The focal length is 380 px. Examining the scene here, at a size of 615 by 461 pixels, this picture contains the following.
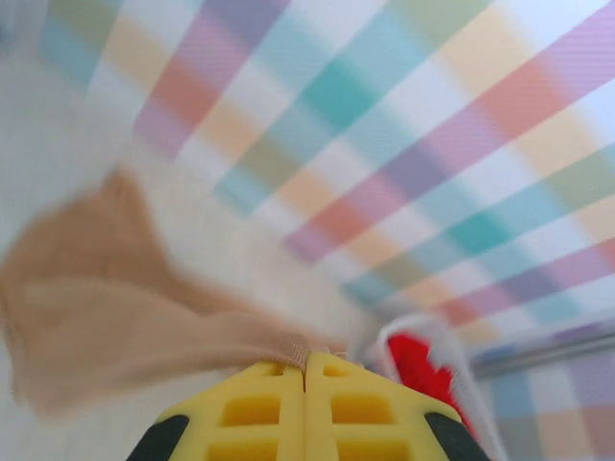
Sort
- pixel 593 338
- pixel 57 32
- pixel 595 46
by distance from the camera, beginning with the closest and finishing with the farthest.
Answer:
1. pixel 595 46
2. pixel 57 32
3. pixel 593 338

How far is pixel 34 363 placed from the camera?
0.421m

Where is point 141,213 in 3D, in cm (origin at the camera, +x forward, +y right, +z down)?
(58.5, -24.9, -2.8)

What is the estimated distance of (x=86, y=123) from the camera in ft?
1.988

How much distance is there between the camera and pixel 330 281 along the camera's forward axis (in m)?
0.818

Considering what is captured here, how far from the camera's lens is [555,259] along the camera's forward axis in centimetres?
67.3

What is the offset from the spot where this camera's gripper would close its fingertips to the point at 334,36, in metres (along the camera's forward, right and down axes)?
(0.401, 0.043, -0.292)

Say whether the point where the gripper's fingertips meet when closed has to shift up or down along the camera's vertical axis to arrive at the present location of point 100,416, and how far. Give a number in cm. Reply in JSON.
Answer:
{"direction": "down", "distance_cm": 18.3}

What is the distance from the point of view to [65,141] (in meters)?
0.569

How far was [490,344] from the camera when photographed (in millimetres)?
885

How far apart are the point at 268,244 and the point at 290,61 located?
1.144 feet

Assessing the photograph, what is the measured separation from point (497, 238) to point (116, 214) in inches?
24.93

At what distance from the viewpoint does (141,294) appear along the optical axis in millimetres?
531

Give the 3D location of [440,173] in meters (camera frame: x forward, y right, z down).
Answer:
(0.600, 0.221, -0.093)

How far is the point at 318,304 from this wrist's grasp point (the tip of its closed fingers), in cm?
68.1

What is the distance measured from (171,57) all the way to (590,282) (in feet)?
2.704

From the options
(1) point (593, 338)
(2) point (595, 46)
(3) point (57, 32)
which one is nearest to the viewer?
(2) point (595, 46)

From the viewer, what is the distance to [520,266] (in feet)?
2.300

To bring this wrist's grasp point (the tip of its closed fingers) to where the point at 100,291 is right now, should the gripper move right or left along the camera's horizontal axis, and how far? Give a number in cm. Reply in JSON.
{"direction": "left", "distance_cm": 27.0}

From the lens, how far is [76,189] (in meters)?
0.545

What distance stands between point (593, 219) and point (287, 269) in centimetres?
52.8

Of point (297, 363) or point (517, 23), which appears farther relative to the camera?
point (517, 23)

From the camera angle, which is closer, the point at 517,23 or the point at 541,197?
the point at 517,23

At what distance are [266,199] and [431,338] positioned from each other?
48.9cm

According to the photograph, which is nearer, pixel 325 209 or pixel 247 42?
pixel 247 42

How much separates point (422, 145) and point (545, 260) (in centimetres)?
33.4

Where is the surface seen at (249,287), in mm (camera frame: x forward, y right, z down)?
(670, -93, 99)
